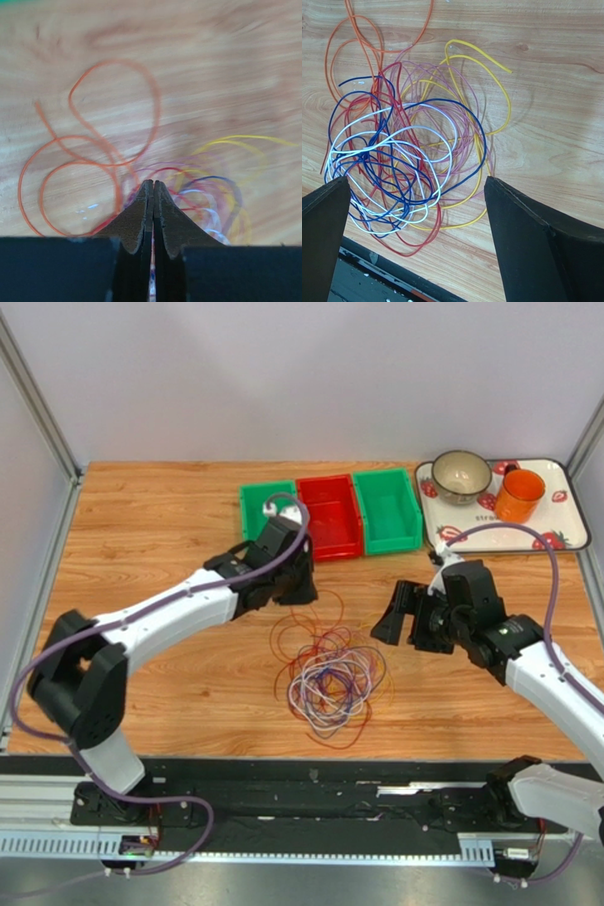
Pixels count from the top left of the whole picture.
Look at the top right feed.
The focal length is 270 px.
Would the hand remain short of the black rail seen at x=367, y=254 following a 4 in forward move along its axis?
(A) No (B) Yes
A
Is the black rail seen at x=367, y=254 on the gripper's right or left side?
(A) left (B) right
A
